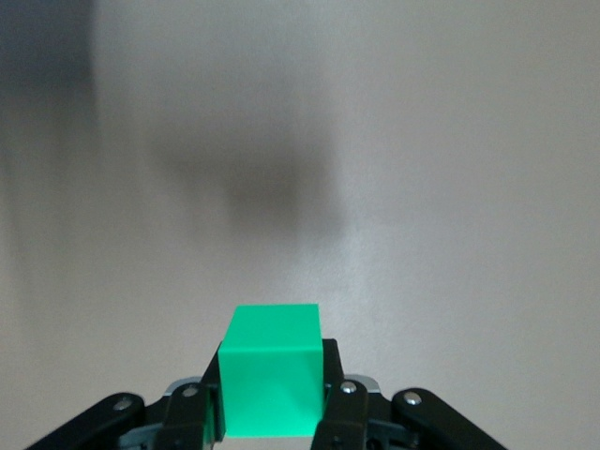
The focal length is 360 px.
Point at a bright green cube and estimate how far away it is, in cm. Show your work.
Location: (272, 346)
Endpoints: (221, 372), (323, 369)
Size in the image = √((323 - 221)² + (372 - 369)²) = 102 px
Real size ≈ 3.4 cm
Depth = focal length · real size / size in the image = 360 · 3.4 / 102 = 12.0 cm
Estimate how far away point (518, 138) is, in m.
0.28
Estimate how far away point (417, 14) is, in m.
0.28
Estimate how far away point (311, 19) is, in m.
0.28
